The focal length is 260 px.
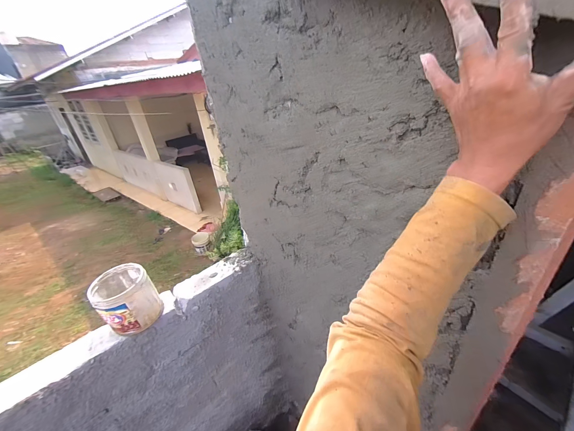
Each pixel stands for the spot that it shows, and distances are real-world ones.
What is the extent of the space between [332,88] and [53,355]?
1.105 metres

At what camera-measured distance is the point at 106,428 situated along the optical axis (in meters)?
0.784

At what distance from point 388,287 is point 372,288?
0.020 meters

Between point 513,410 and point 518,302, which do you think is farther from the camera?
point 513,410

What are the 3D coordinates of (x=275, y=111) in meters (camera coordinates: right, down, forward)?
(-0.025, -0.224, 0.556)

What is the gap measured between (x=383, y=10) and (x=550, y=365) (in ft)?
6.790

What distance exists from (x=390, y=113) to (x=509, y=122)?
166 millimetres

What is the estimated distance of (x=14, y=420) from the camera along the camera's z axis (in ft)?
2.024

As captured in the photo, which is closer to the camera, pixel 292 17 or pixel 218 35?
pixel 292 17

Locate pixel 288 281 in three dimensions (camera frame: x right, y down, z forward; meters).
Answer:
(0.007, 0.215, 0.843)

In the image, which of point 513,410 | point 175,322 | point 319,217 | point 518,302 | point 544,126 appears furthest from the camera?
point 513,410

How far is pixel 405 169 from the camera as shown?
0.375 m

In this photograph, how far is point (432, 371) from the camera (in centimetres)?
49.1

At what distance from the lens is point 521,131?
210 mm

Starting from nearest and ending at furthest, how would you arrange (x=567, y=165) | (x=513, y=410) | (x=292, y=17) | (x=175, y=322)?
1. (x=567, y=165)
2. (x=292, y=17)
3. (x=175, y=322)
4. (x=513, y=410)

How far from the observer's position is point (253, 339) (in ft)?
3.571

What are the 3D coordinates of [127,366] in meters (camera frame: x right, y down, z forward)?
(-0.476, 0.451, 0.767)

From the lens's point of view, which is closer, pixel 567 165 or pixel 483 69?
pixel 483 69

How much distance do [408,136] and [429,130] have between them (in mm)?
31

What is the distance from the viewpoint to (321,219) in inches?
22.68

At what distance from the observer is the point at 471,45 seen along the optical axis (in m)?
0.223

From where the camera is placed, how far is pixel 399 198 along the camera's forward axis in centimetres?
40.5

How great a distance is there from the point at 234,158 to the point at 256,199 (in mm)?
143
